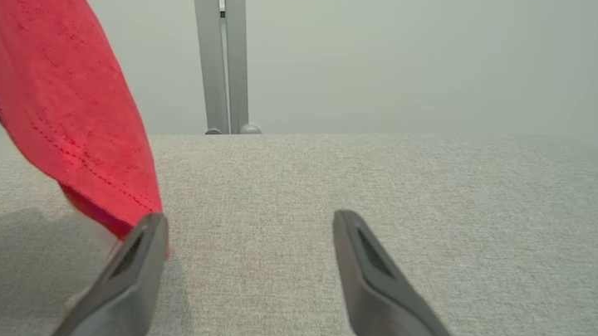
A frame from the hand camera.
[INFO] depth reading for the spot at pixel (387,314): 7.9 cm
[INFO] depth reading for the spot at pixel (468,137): 43.4 cm
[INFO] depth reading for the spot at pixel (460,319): 22.3 cm
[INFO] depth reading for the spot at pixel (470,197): 32.5 cm
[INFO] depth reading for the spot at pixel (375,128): 73.8 cm
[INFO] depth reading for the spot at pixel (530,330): 22.1 cm
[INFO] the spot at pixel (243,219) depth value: 27.9 cm
